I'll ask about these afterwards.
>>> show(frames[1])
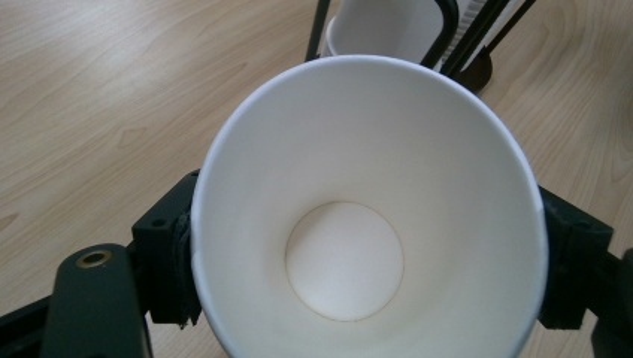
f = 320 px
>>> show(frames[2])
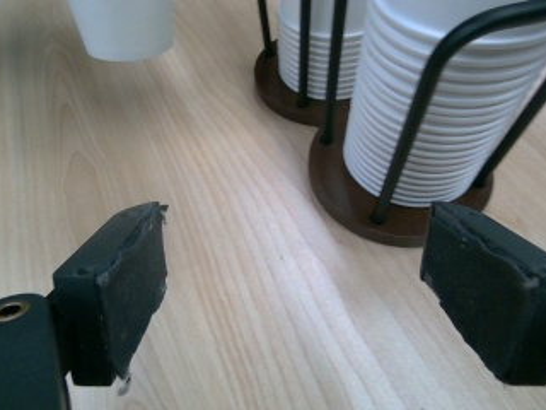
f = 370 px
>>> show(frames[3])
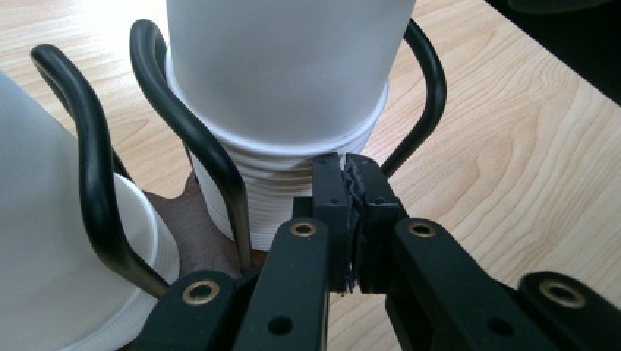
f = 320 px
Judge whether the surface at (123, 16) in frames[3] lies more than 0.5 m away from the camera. Nope.
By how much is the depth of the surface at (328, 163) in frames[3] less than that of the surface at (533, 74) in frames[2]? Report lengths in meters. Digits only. 0.059
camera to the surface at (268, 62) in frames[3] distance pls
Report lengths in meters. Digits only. 0.062
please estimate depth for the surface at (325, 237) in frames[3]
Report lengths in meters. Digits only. 0.068
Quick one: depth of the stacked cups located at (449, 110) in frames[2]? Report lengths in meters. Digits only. 0.151
